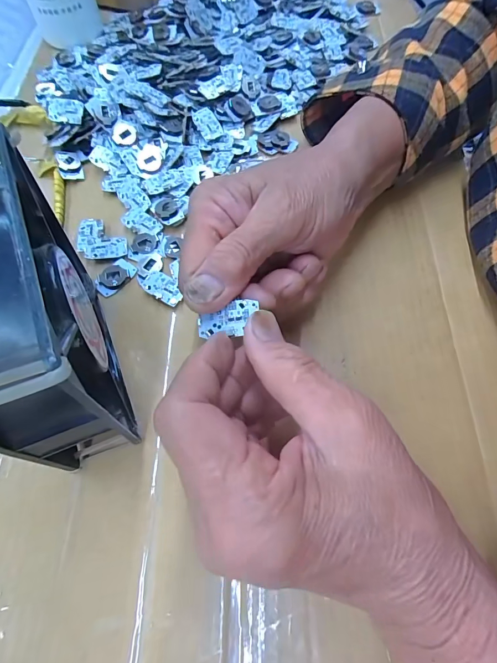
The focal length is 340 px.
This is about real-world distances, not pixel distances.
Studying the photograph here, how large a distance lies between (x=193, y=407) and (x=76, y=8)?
0.43 meters

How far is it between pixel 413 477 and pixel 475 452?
0.370 ft

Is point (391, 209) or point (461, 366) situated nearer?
point (461, 366)

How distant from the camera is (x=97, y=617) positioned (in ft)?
0.54

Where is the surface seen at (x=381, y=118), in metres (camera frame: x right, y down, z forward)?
(0.082, -0.130, 0.213)

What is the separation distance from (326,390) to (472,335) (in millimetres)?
158

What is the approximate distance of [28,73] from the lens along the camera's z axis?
0.35 m

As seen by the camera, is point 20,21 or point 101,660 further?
point 20,21

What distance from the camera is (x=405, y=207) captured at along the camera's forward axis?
0.27m

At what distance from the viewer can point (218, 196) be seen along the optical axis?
0.17 meters

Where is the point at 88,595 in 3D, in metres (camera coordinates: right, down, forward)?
(-0.080, 0.133, 0.169)

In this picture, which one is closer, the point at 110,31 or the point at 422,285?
the point at 422,285

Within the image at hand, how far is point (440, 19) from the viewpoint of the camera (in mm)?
243

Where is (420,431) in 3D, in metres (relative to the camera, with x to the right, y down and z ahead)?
(0.098, 0.057, 0.192)

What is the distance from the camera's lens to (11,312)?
0.11 meters

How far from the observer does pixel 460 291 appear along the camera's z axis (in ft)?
0.78

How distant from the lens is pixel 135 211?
0.27 metres

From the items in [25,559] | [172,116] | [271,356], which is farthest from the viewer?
[172,116]

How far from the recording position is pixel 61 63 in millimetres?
343

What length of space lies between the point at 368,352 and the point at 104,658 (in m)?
0.21

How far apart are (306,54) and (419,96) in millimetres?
184

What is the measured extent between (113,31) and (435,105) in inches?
13.62

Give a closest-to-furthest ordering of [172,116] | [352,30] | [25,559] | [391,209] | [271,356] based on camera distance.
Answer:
[271,356] → [25,559] → [391,209] → [172,116] → [352,30]
